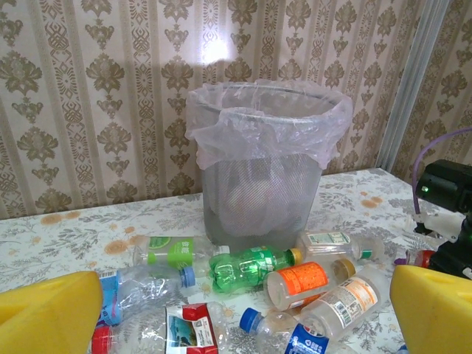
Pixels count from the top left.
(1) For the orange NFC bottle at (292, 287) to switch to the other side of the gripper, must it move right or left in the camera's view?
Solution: Left
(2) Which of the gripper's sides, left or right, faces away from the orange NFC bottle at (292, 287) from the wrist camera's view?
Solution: Left
